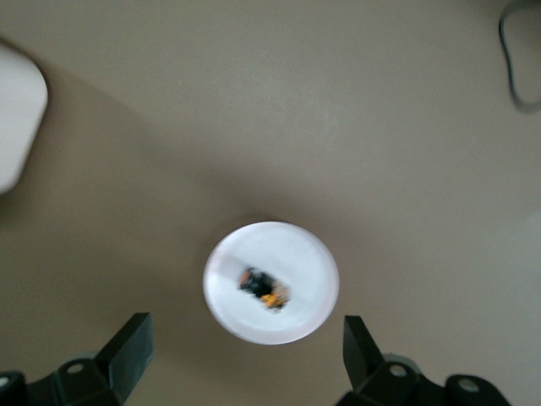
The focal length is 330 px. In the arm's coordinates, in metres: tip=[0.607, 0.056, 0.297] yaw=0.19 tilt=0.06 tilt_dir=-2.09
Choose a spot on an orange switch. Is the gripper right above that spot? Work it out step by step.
Orange switch: at (263, 288)
Going straight down, the gripper lands at: (271, 212)
Error right in the image ~ -0.011 m
Error up in the image ~ -0.099 m
Image right, in the arm's axes = (cos(yaw), sin(yaw)) = (cos(0.19), sin(0.19)) = (0.982, 0.189)
Image up, in the arm's axes = (-sin(yaw), cos(yaw)) = (-0.189, 0.982)
Move = error right * image right + error up * image up = -0.011 * (0.982, 0.189) + (-0.099) * (-0.189, 0.982) = (0.008, -0.099) m
Goal = tip + move = (0.607, 0.056) + (0.008, -0.099) = (0.615, -0.043) m
Distance to move = sqrt(0.008**2 + (-0.099)**2) = 0.099 m
Lined up (within 0.02 m)? 0.099 >= 0.02, so no
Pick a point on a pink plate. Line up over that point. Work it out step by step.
Pink plate: at (301, 254)
Going straight down, the gripper lands at: (271, 212)
Error right in the image ~ 0.042 m
Error up in the image ~ -0.061 m
Image right, in the arm's axes = (cos(yaw), sin(yaw)) = (cos(0.19), sin(0.19)) = (0.982, 0.189)
Image up, in the arm's axes = (-sin(yaw), cos(yaw)) = (-0.189, 0.982)
Move = error right * image right + error up * image up = 0.042 * (0.982, 0.189) + (-0.061) * (-0.189, 0.982) = (0.053, -0.052) m
Goal = tip + move = (0.607, 0.056) + (0.053, -0.052) = (0.660, 0.004) m
Distance to move = sqrt(0.053**2 + (-0.052)**2) = 0.074 m
Lined up already (within 0.02 m)? 0.074 >= 0.02, so no
